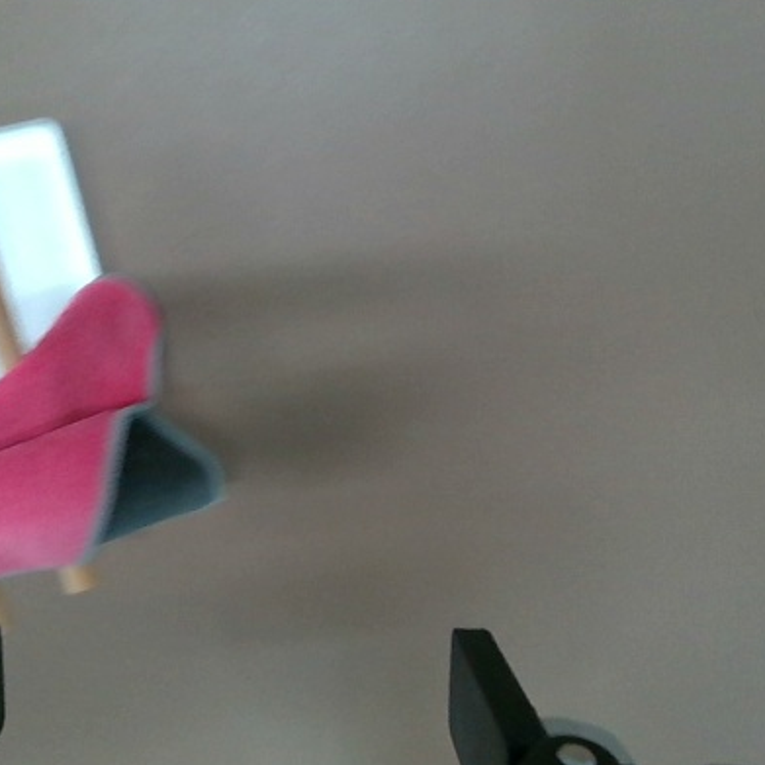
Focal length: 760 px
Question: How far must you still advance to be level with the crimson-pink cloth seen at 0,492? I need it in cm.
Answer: approximately 16.6 centimeters

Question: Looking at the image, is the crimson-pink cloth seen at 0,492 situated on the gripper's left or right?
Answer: left

